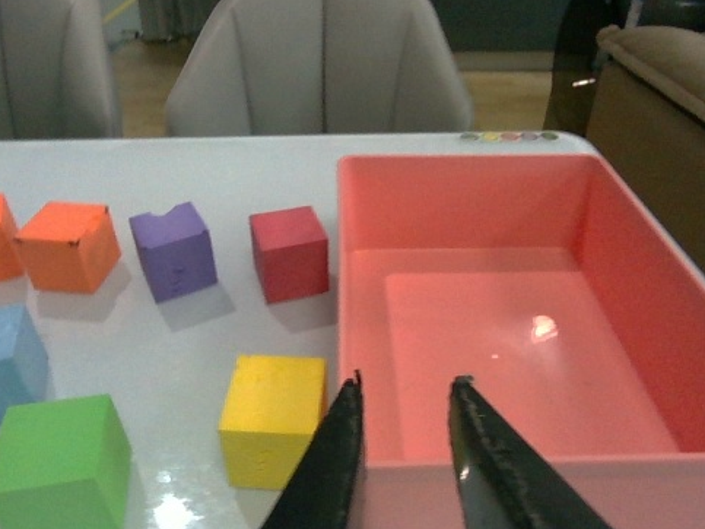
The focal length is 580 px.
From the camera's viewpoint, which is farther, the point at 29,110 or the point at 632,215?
the point at 29,110

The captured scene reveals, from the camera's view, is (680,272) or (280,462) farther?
(680,272)

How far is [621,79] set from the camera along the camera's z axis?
1.566 m

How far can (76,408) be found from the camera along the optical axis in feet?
1.136

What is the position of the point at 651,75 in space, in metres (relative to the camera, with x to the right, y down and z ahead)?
(0.726, -0.460, 1.420)

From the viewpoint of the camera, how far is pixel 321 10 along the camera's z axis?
3.159ft

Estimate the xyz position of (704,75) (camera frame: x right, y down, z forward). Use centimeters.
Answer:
(76.3, -41.1, 127.1)

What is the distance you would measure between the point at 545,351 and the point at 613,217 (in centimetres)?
13.3

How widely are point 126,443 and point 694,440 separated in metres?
0.376

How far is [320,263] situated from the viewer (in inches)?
20.10

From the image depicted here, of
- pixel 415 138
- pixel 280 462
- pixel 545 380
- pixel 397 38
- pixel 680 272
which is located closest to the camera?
pixel 280 462

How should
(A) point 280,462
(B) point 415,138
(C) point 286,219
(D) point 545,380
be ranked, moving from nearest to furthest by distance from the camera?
(A) point 280,462, (D) point 545,380, (C) point 286,219, (B) point 415,138

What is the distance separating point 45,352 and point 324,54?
27.55 inches

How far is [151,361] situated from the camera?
0.468m

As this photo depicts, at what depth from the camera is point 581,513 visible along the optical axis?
0.068m

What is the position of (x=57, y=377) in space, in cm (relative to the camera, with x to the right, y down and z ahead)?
(-23.3, 8.9, 45.1)

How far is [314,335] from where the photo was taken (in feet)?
1.624

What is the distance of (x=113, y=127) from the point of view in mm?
899

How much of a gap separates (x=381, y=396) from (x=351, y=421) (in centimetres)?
36.4

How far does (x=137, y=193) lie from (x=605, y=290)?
1.691 feet

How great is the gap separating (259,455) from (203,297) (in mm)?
215

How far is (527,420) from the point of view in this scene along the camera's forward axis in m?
0.426

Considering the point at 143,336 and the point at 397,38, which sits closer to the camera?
the point at 143,336
